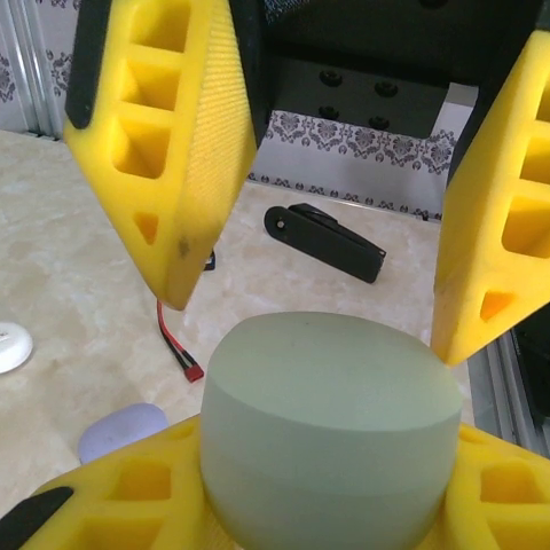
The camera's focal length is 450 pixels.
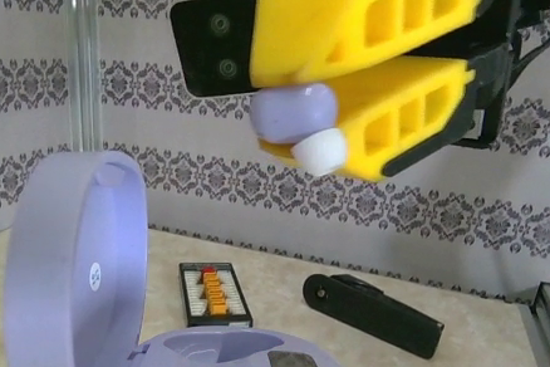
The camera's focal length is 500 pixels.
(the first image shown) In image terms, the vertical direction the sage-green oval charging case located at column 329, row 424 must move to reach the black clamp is up.
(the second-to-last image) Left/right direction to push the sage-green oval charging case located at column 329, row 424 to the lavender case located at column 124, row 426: left.
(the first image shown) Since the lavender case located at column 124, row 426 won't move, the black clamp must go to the left in the image to meet it.
